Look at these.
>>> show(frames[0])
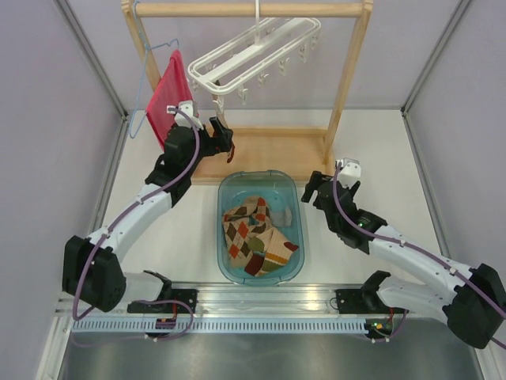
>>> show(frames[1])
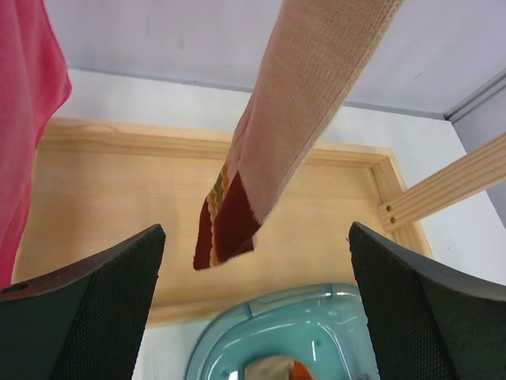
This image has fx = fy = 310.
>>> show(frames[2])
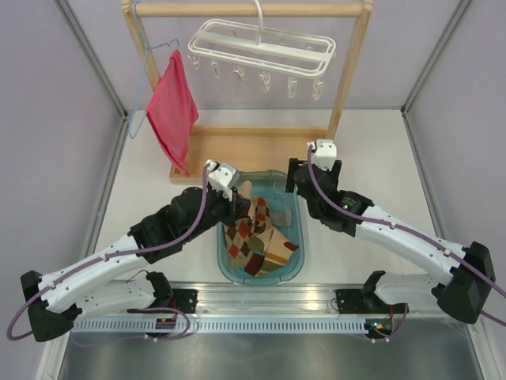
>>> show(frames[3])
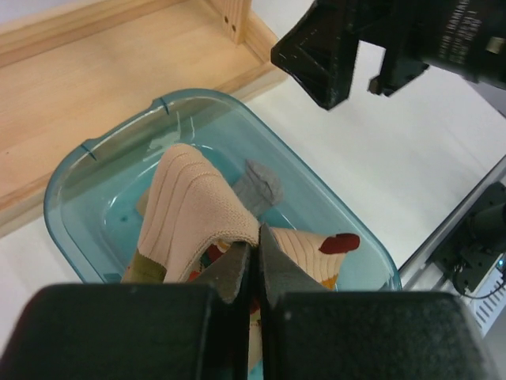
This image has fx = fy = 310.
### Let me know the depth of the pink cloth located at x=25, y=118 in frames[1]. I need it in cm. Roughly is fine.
25 cm

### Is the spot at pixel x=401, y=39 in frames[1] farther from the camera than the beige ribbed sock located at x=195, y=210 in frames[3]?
yes

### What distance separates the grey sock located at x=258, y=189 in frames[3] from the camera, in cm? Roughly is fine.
40 cm

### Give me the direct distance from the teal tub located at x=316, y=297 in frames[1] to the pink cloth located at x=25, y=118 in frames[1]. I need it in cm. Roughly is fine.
32 cm

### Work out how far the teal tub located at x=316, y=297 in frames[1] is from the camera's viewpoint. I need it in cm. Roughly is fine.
34 cm

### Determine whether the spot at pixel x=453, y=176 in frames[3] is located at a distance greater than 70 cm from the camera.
no

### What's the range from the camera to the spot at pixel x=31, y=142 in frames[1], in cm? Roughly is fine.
27 cm

